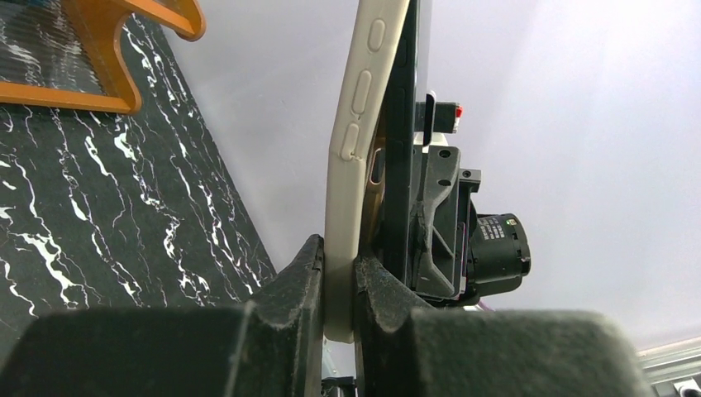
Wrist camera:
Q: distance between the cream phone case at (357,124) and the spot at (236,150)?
approx. 68.5 cm

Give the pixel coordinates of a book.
I don't see the book anywhere in the frame.

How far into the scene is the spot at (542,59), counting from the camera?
approx. 61.7 cm

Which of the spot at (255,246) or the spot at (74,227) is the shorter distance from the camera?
the spot at (74,227)

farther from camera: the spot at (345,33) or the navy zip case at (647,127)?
The camera can't see the navy zip case from here.

